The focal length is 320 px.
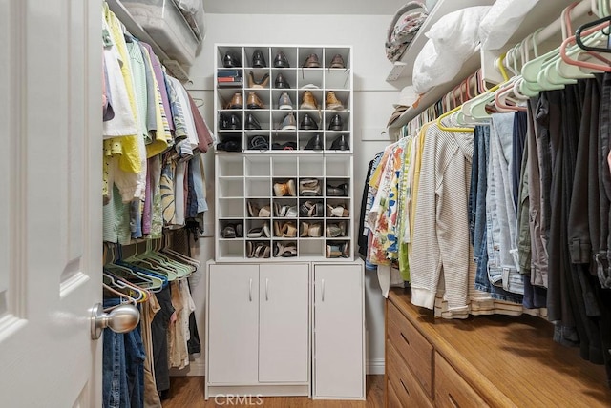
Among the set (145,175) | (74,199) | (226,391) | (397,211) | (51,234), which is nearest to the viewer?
(51,234)

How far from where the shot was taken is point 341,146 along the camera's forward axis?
82.4 inches

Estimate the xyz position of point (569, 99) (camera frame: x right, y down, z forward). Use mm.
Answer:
(558, -221, 676)

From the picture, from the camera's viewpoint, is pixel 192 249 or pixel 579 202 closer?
pixel 579 202

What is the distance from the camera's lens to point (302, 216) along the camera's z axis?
2113mm

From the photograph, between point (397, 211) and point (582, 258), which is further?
point (397, 211)

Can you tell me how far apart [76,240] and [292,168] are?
1.78m

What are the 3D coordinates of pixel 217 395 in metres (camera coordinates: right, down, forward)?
(-0.55, 1.19, 1.99)

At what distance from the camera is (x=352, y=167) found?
2.07 m

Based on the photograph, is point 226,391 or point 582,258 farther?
point 226,391

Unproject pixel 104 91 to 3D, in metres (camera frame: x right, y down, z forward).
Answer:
(-0.59, -0.33, 0.94)

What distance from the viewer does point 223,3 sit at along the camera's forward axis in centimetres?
221

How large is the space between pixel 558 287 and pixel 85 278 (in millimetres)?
945

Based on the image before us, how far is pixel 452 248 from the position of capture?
1169 millimetres

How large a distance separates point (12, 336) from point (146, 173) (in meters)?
0.93

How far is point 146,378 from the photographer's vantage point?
147 centimetres

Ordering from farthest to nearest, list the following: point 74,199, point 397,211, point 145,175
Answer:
1. point 397,211
2. point 145,175
3. point 74,199

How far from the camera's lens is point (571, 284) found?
26.0 inches

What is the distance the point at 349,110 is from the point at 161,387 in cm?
191

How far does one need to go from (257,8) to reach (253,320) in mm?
2114

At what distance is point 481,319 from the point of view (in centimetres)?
124

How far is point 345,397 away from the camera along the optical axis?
6.42ft

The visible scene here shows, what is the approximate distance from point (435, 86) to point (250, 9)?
149 centimetres
